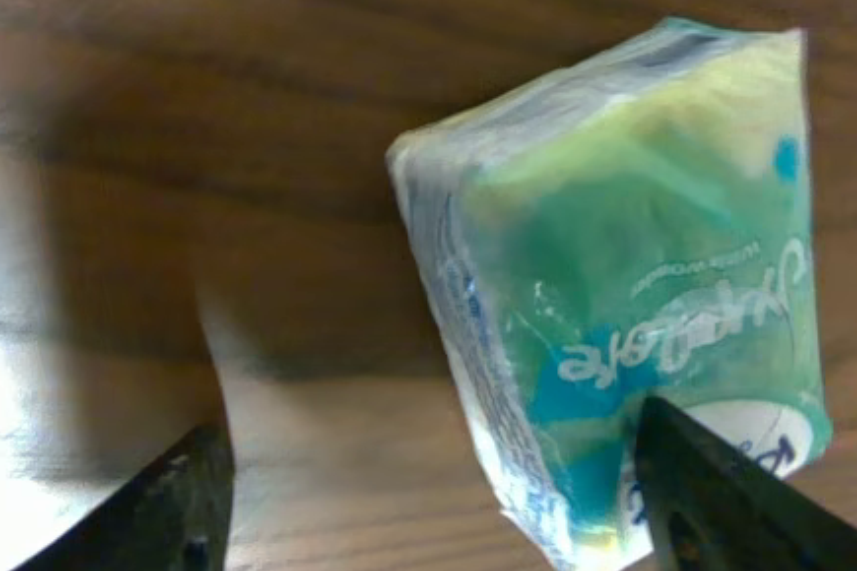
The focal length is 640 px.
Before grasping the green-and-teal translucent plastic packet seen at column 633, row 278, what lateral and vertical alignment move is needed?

Right 2.7 cm / up 3.5 cm.

